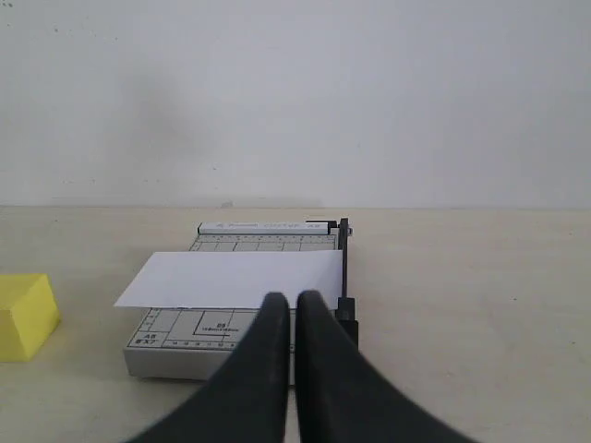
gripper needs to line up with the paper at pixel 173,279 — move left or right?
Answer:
left
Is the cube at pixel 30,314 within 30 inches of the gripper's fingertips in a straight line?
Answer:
yes
